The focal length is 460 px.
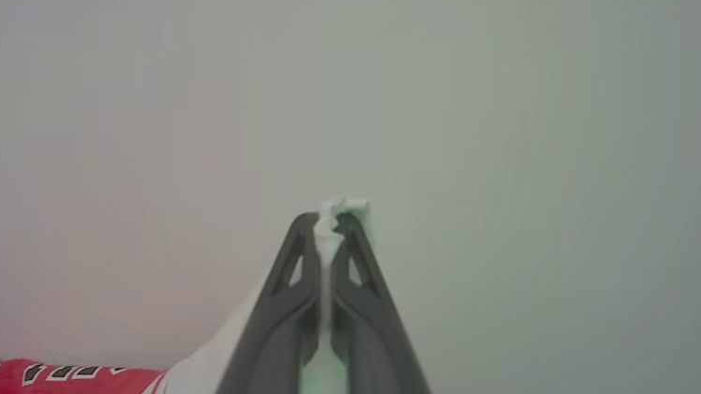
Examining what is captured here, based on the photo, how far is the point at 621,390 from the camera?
0.204 m

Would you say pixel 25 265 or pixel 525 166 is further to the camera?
pixel 25 265

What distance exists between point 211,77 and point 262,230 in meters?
0.061

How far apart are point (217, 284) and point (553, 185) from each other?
135 millimetres

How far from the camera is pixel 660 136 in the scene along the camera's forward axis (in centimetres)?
16.5

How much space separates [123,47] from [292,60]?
0.061m

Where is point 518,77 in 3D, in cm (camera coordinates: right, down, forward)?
(5.8, -4.1, 15.9)

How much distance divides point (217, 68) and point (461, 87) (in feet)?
0.284

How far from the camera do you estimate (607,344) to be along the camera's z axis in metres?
0.196

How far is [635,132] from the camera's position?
165 millimetres

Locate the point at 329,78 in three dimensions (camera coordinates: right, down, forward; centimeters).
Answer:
(-0.8, -4.2, 16.0)

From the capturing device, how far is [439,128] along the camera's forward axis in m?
0.166

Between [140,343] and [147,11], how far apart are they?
0.470 ft

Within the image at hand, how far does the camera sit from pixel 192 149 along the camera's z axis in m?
0.170

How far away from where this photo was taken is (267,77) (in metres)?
0.160

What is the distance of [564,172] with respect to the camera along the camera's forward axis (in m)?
0.171

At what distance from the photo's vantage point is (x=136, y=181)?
175 millimetres

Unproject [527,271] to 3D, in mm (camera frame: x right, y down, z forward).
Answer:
(67, 28, 185)

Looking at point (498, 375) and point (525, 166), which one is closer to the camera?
point (525, 166)

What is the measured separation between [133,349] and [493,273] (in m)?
0.162
